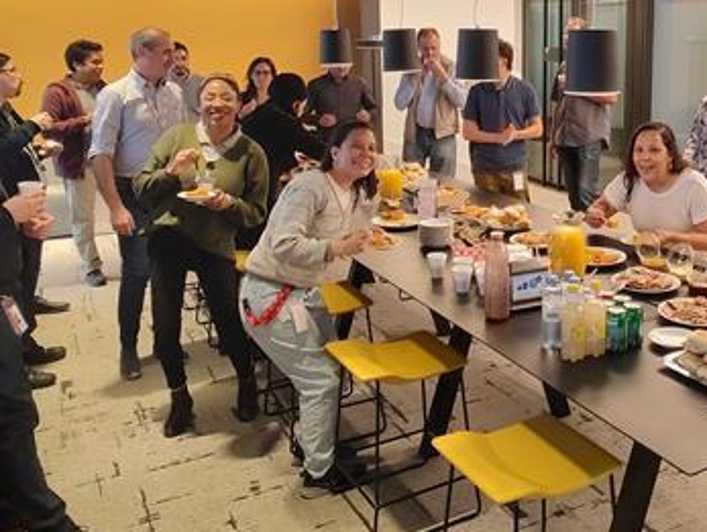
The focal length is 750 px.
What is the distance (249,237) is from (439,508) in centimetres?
229

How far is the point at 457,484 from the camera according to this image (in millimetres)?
3472

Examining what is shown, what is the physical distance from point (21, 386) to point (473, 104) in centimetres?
374

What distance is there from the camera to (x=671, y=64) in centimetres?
690

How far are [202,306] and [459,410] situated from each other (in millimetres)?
2388

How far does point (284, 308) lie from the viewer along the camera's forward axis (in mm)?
3447

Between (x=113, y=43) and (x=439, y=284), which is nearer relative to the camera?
(x=439, y=284)

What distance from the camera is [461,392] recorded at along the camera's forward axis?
12.7ft

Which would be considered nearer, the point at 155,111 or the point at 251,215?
the point at 251,215

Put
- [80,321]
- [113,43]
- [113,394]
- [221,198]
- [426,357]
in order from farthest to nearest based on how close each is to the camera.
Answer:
[113,43], [80,321], [113,394], [221,198], [426,357]

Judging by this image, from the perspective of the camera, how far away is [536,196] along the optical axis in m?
8.55

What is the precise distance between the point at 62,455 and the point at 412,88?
153 inches

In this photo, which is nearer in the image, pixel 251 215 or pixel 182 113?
pixel 251 215

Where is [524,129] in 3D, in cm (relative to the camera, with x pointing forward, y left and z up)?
(569, -134, 107)

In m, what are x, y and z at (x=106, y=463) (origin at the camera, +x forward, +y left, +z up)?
(3.93, 1.05, -0.86)

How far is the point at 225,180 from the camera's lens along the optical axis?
3915mm

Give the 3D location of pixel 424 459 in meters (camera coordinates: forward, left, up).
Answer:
(3.65, -0.36, -0.89)

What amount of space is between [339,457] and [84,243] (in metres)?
3.75

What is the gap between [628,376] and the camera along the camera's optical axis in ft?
7.36

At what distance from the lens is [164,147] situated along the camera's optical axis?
13.4 feet

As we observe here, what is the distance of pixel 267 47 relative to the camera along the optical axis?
8347mm

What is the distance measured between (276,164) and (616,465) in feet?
10.6

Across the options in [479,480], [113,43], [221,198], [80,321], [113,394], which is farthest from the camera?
[113,43]
